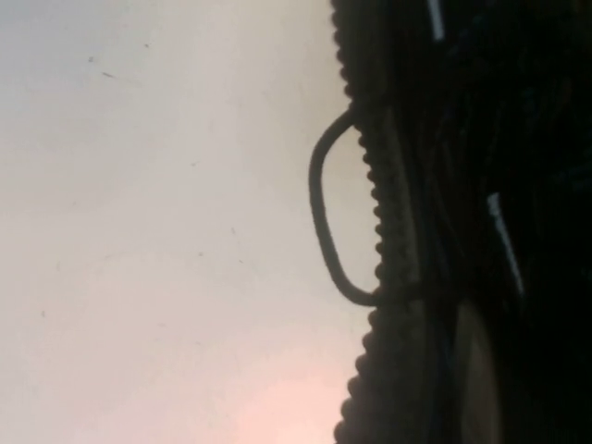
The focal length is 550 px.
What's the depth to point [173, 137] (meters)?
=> about 0.327 m
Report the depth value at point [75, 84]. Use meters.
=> about 0.307 m
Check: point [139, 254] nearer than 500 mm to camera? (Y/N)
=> Y
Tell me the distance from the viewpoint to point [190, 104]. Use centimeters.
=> about 33.0 cm
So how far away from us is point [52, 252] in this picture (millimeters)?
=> about 306 mm
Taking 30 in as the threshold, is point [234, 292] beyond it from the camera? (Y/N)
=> N
